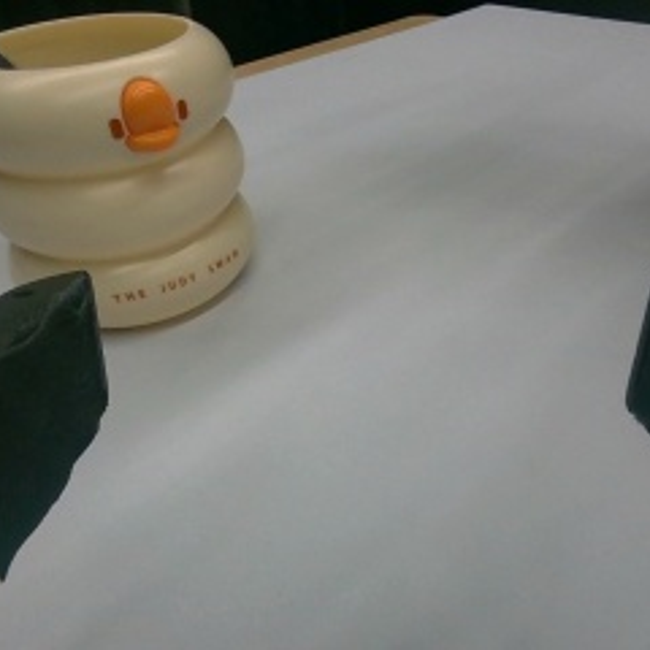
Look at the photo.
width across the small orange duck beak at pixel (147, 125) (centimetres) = 2
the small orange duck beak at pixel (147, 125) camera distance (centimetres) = 19
